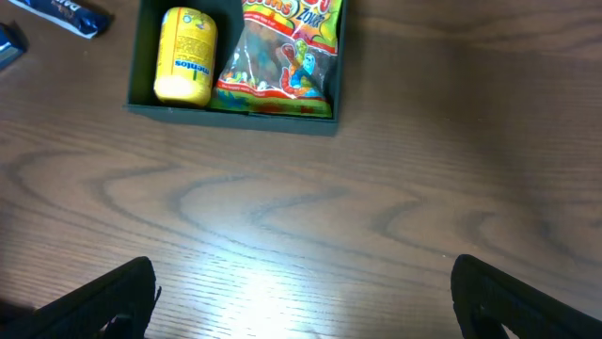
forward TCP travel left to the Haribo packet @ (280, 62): 0.260 m.
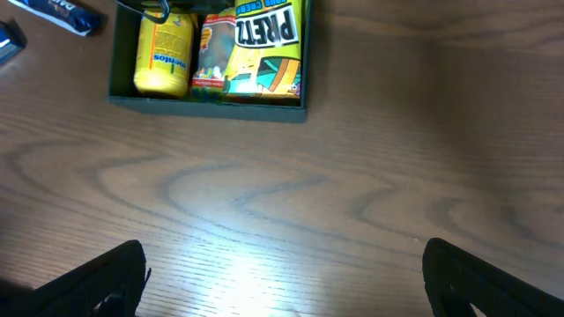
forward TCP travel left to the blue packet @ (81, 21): 0.307 m.
